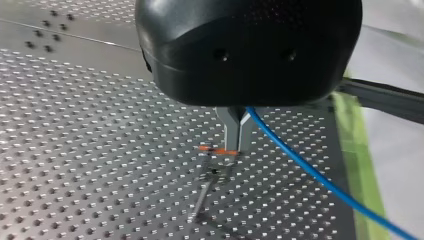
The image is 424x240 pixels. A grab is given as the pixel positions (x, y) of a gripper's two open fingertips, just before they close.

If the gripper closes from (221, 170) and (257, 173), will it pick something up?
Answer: No

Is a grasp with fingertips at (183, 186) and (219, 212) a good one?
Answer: No

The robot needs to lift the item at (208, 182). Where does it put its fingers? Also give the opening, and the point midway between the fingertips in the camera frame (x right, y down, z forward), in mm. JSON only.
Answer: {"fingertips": [[207, 162], [213, 208]], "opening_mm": 53, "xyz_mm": [-5, 58, 321]}

